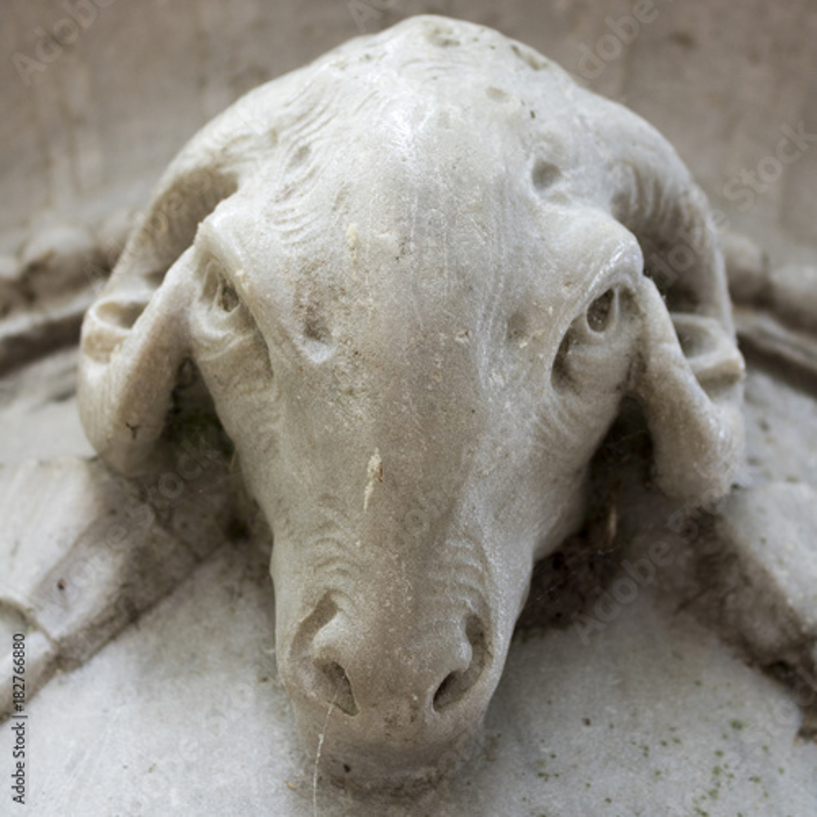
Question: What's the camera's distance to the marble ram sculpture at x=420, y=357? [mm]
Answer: 401 mm

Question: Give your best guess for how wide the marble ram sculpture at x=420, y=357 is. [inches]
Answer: 7.0 in

